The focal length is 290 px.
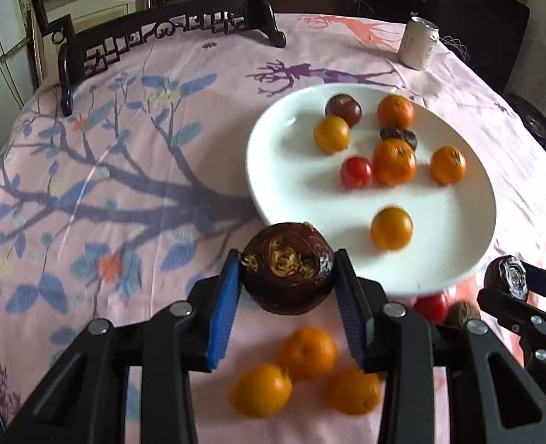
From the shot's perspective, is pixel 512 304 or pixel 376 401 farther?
pixel 376 401

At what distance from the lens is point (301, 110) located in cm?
29.3

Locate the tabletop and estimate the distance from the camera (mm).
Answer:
(102, 186), 259 mm

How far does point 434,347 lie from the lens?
0.213 feet

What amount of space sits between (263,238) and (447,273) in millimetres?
169

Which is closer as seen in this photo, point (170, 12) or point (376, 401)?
point (376, 401)

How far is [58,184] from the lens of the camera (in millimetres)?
259

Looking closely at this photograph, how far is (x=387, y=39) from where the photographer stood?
478 mm

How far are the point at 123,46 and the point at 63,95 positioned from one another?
0.13 metres

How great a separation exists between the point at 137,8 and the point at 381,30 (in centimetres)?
94.0

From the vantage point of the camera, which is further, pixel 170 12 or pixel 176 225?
pixel 170 12

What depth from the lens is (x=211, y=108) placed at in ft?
1.04

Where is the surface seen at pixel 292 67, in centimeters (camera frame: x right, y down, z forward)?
(2.8, -22.9, 37.9)

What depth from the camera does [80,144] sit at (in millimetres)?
291

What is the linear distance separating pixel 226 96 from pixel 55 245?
10.39 inches

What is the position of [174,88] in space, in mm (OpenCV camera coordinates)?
(-137, -177, 339)

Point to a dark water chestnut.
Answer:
(287, 267)

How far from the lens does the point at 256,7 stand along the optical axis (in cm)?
40.1

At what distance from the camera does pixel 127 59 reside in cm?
38.8
